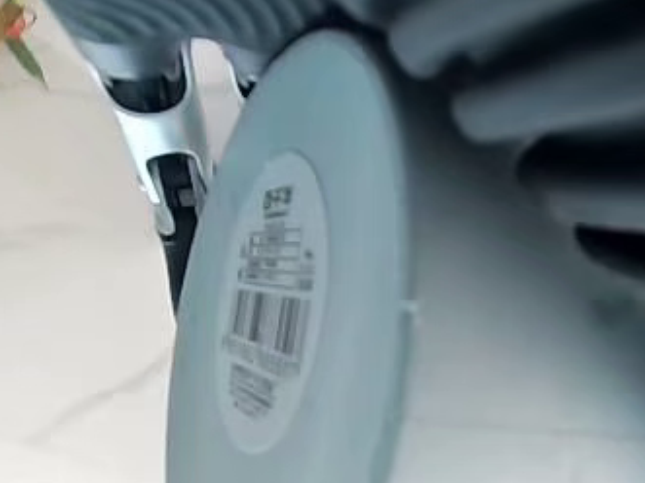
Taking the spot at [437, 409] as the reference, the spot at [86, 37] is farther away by 38 mm.
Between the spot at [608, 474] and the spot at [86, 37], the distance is 99 mm.
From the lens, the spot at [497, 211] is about 66 mm away.
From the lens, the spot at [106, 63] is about 110 mm away.
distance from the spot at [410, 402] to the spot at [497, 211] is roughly 24 mm
